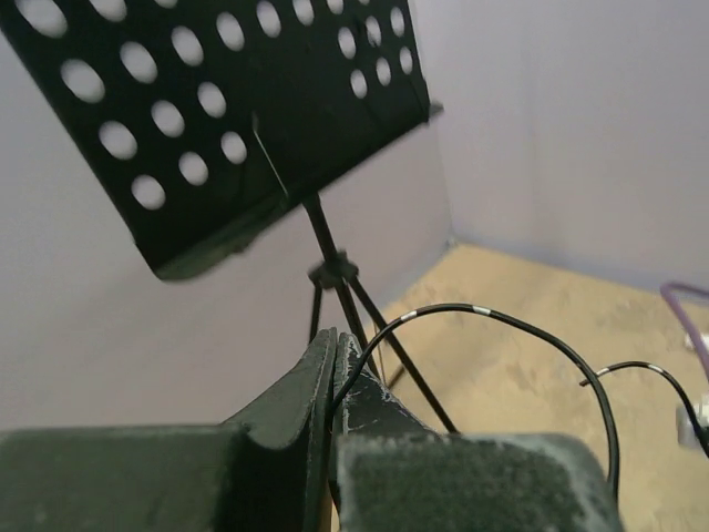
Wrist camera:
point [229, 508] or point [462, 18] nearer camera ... point [229, 508]
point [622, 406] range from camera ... 618 millimeters
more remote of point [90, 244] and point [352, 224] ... point [352, 224]
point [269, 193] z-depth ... 413 millimeters
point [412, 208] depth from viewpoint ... 970 millimeters
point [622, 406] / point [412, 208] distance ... 551 millimeters
